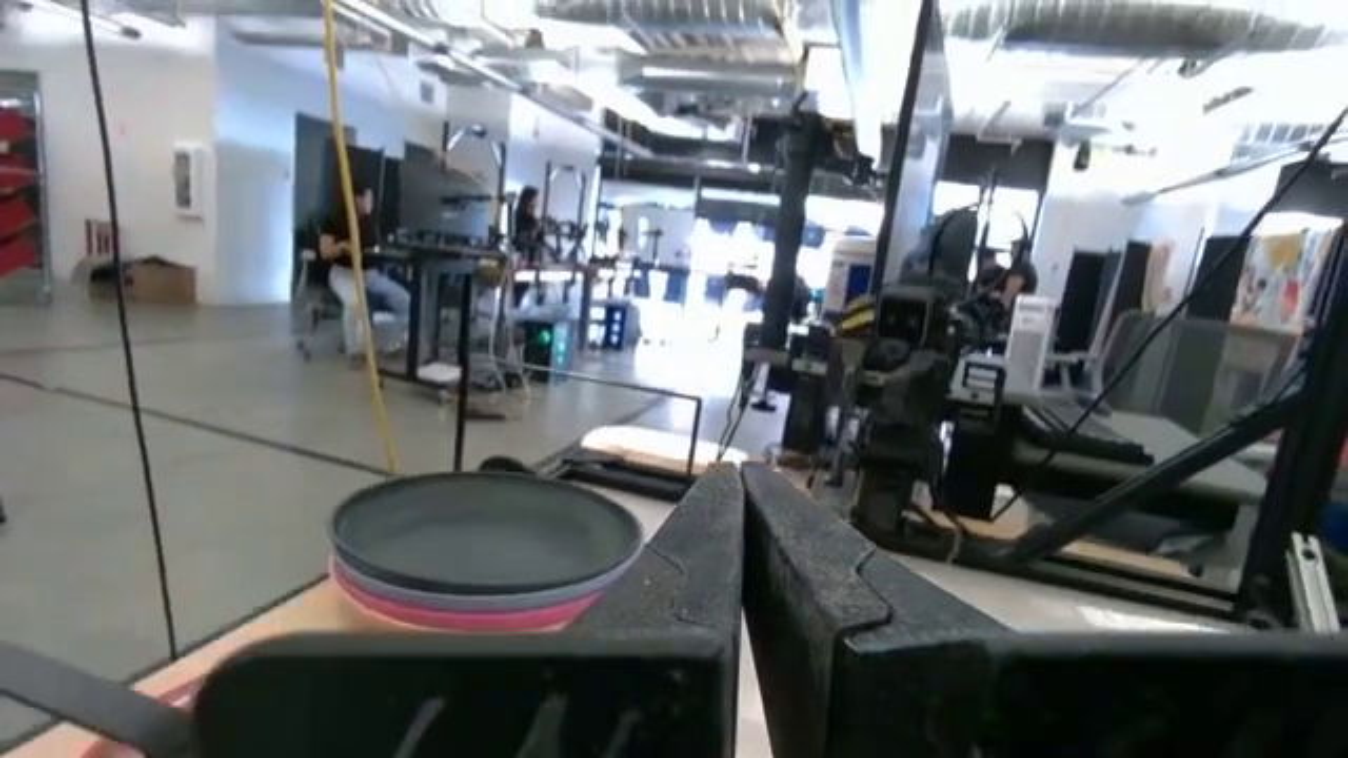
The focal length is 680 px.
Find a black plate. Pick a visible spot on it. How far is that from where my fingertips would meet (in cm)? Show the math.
Where the fingertips would meet: pixel (742, 504), depth ≈ 11.0 cm
Black plate: pixel (443, 533), depth ≈ 49.5 cm
Ahead = object depth - fingertip depth = 49.5 - 11.0 = 38.5 cm
Right of the fingertips ≈ -18.2 cm
Down from the fingertips ≈ 8.9 cm
Total distance = sqrt(ahead^2 + right^2 + down^2) = sqrt(38.5^2 + (-18.2)^2 + 8.9^2) = 43.5 cm
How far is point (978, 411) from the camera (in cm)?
60.2
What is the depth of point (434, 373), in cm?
420.8
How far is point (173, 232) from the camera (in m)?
5.404
